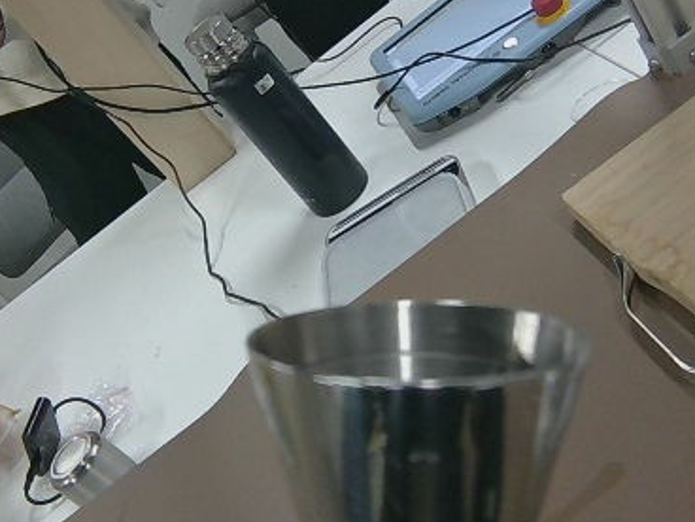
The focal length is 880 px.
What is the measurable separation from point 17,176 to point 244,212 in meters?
1.318

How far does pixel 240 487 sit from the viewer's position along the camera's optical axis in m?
0.528

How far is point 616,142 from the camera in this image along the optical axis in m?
0.528

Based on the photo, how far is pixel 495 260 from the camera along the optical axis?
52.7cm

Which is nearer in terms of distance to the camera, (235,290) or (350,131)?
(235,290)

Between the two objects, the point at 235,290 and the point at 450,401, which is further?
the point at 235,290

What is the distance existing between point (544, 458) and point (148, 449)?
2.156ft

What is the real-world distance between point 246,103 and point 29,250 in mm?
1532

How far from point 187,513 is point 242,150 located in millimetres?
683

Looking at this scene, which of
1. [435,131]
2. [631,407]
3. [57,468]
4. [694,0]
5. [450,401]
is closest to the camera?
[450,401]

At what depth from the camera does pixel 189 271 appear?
39.57 inches

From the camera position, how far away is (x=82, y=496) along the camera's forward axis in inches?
30.06

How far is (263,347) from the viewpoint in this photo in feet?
0.797

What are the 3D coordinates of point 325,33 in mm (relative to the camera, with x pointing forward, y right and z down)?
(1494, -38, -394)

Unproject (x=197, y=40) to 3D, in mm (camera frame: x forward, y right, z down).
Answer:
(800, -139, -204)

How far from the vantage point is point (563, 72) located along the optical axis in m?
0.820

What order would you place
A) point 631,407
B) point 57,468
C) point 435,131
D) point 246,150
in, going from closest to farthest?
point 631,407
point 57,468
point 435,131
point 246,150

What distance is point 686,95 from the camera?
20.30 inches

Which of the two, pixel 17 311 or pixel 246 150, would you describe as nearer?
pixel 246 150

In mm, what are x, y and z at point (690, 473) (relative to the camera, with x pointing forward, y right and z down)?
(366, 140, 86)

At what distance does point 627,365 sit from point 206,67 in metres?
0.524

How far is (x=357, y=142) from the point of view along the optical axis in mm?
968

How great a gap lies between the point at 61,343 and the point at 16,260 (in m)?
1.188
